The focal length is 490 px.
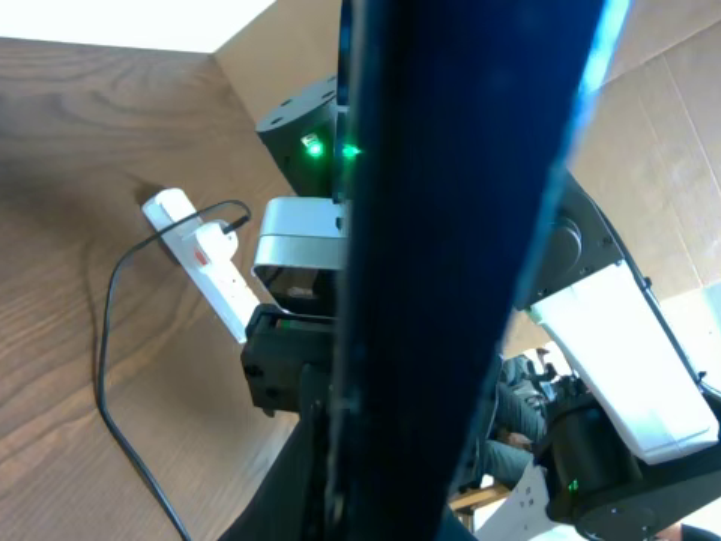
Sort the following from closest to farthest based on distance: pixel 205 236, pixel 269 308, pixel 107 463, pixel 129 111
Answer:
1. pixel 269 308
2. pixel 107 463
3. pixel 205 236
4. pixel 129 111

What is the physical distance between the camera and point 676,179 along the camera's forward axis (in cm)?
80.3

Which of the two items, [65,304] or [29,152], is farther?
[29,152]

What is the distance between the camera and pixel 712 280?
83.9cm

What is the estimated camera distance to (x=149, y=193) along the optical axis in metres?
0.583

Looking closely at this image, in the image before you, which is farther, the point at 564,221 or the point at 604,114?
the point at 604,114

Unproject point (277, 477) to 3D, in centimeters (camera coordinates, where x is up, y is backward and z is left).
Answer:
(-2.9, -6.8, 1.2)

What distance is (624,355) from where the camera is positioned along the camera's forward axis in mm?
280

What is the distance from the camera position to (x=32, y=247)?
41.4 cm

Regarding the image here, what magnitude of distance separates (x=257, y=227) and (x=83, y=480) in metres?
0.476

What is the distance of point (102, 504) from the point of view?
37.1 centimetres

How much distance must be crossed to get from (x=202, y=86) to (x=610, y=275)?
30.18 inches

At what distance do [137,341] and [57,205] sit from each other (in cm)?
15.0

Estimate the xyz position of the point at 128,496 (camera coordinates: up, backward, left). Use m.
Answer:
(-0.184, -0.392, 0.189)

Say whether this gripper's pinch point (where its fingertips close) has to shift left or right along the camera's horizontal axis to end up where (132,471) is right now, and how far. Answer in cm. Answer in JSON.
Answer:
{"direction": "left", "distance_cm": 19.0}

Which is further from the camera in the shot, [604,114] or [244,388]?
[604,114]

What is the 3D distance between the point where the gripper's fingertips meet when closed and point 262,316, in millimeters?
101

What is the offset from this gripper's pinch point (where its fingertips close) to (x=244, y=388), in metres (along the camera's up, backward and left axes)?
(-0.106, -0.480, 0.136)

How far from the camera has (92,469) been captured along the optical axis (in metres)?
0.376

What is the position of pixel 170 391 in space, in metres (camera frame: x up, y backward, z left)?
(-0.119, -0.478, 0.188)

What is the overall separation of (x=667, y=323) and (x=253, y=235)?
0.596 m

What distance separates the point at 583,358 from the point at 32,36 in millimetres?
622

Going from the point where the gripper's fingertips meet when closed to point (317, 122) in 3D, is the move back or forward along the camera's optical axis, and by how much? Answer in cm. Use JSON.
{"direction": "forward", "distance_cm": 11.0}

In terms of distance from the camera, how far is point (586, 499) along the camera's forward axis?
34.0cm

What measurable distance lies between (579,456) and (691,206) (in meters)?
0.645

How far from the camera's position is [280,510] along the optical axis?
61mm

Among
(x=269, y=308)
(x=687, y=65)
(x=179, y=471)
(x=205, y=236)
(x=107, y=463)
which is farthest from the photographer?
(x=687, y=65)
